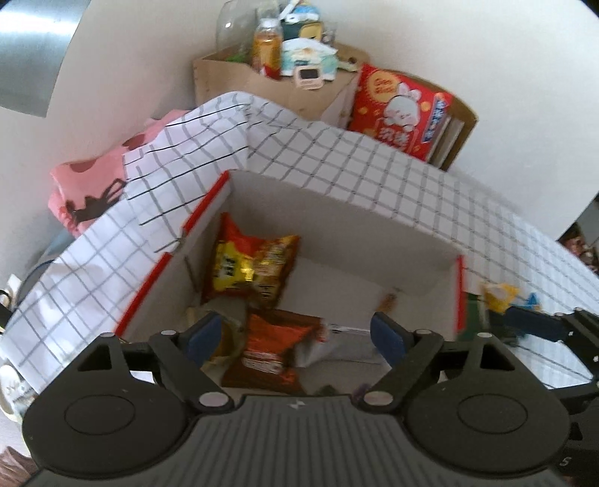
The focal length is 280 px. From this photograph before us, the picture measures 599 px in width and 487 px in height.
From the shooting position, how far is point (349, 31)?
813 mm

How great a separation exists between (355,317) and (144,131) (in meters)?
0.542

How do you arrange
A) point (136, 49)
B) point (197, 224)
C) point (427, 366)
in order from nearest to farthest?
point (427, 366) < point (197, 224) < point (136, 49)

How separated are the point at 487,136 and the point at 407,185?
78.5 centimetres

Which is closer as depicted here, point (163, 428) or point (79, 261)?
point (163, 428)

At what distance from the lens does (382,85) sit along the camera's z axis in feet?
2.695

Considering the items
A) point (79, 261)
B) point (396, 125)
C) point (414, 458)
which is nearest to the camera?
point (414, 458)

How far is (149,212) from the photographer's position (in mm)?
353

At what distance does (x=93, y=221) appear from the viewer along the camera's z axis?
33.1 cm

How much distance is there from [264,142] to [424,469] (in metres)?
0.509

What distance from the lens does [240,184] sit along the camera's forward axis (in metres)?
0.299

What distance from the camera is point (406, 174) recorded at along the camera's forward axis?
49.7cm

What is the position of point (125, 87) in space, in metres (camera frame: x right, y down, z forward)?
(-0.339, -0.324, 0.409)

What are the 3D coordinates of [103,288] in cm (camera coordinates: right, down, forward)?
(-23.9, 4.7, 28.5)

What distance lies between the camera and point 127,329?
0.182 m

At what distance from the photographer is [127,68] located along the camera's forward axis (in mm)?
385

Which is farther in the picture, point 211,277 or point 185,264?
point 211,277

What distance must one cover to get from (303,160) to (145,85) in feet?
1.254

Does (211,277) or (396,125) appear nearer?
(211,277)

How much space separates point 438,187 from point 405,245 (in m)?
0.282

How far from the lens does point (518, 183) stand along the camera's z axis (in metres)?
0.942

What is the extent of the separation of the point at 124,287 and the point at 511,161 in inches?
53.10

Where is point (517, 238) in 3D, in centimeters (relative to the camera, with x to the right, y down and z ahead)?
(45.8, -2.4, 44.6)
